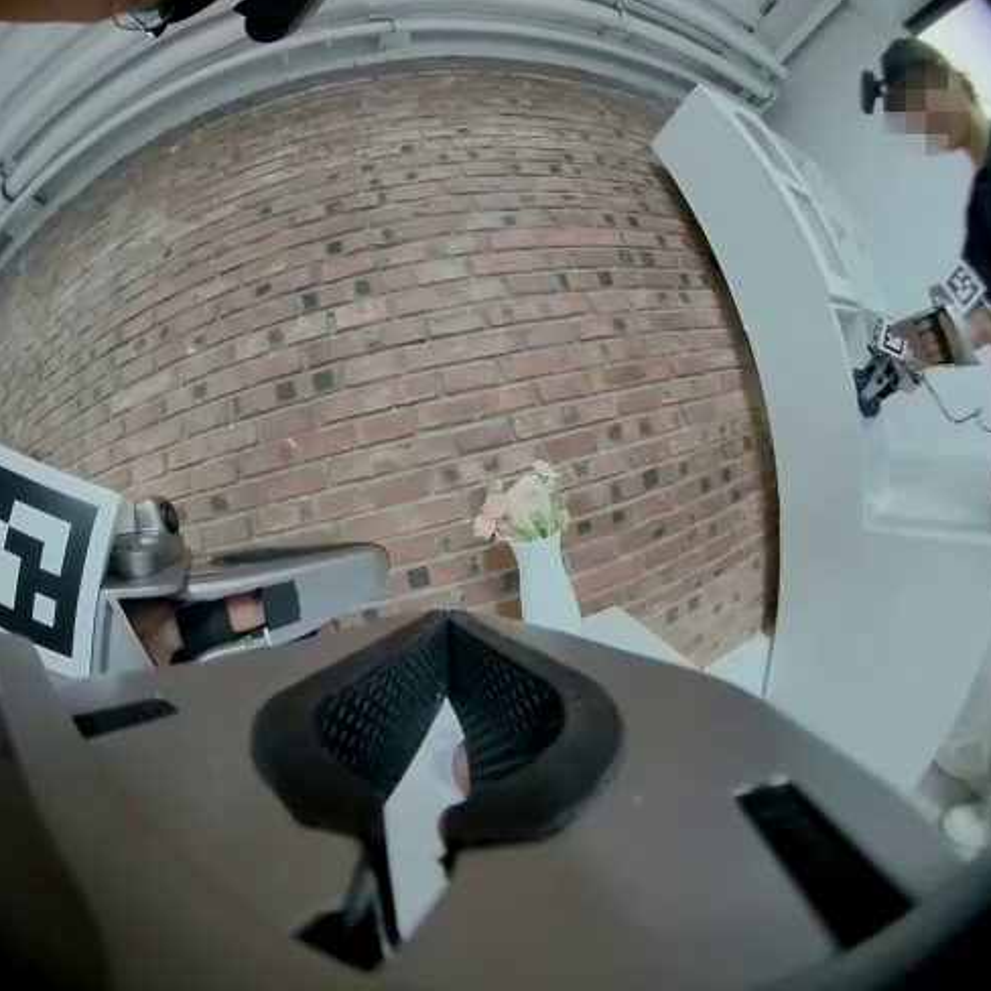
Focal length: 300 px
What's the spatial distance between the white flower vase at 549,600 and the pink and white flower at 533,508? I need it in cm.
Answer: 14.4 cm.
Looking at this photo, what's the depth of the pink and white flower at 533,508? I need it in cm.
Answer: 40.5 cm.
